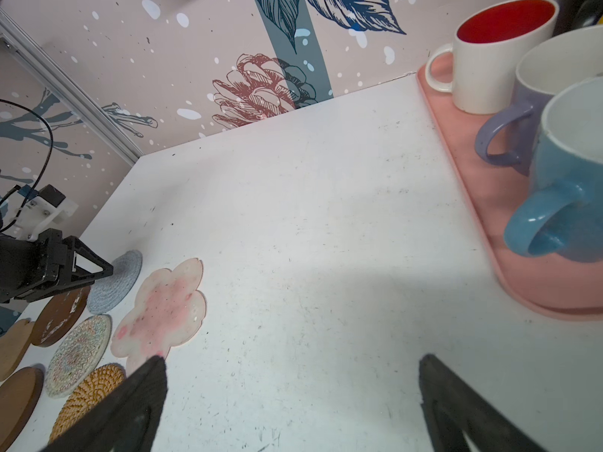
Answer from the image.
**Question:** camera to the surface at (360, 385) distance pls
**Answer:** 21.1 cm

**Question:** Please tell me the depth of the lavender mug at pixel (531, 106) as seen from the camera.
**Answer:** 20.3 cm

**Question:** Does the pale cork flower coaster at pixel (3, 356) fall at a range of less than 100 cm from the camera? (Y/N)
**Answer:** Y

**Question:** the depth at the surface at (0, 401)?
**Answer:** 35.8 cm

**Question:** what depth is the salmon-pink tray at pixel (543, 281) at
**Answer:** 20.1 cm

